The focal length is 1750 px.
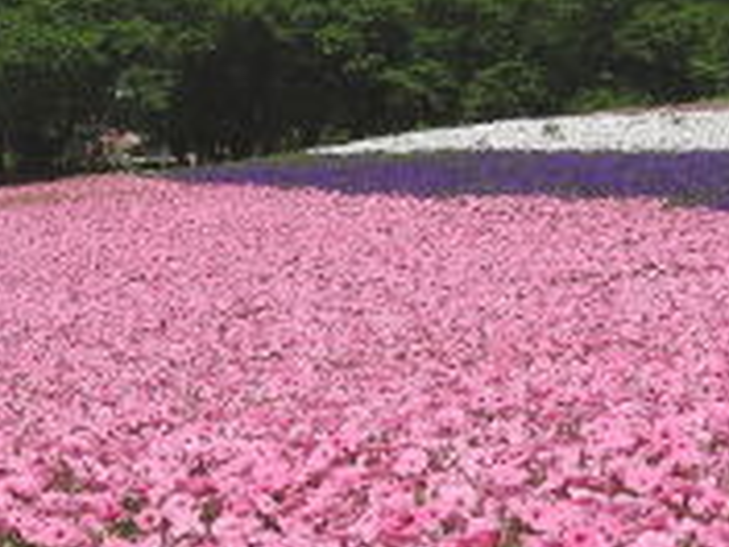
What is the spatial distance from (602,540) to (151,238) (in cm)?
1279

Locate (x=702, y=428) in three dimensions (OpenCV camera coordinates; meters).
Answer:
(0.99, 0.47, 5.62)

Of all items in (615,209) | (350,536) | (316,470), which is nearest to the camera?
(350,536)

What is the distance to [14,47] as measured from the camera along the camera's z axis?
3056 centimetres

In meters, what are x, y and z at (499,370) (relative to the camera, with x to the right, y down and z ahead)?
(0.53, 0.40, 7.52)

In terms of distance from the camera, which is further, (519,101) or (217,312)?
(519,101)

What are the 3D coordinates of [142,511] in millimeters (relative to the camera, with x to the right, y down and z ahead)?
(-588, 636, 4662)

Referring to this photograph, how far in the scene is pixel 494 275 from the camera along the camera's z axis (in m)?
12.3

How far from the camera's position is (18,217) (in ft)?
67.3

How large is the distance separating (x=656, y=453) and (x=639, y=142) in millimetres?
20697

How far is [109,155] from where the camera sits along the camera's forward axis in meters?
45.7

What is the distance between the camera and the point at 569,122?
100.0ft

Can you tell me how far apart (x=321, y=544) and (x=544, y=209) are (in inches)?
505

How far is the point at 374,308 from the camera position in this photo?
422 inches

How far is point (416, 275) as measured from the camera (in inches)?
494

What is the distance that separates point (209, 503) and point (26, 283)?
29.1ft

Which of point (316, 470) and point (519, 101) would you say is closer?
point (316, 470)

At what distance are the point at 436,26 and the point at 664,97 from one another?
642 centimetres

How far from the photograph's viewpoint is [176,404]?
680cm

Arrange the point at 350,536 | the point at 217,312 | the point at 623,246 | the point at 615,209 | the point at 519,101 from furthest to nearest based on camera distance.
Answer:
the point at 519,101 > the point at 615,209 > the point at 623,246 > the point at 217,312 > the point at 350,536

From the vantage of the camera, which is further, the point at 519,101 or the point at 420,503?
the point at 519,101

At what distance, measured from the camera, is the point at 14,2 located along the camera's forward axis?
33.2 metres

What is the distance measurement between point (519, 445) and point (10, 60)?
26.4 meters
